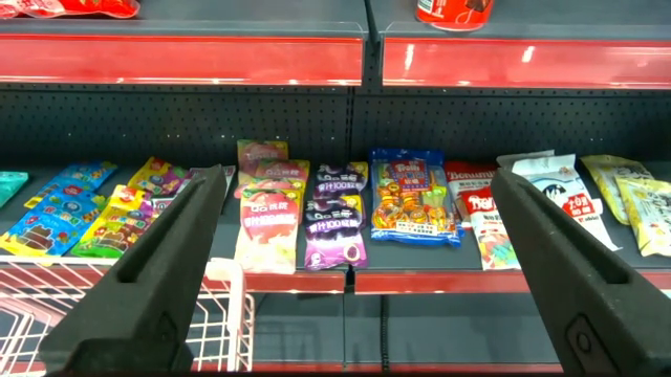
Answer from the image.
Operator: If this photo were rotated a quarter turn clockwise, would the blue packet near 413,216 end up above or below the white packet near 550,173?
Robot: Above
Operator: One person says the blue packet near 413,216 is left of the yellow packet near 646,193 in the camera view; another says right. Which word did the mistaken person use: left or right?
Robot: Right
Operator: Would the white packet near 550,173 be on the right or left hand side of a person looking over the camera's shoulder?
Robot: Right
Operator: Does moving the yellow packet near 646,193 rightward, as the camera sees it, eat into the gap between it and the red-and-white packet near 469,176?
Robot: No
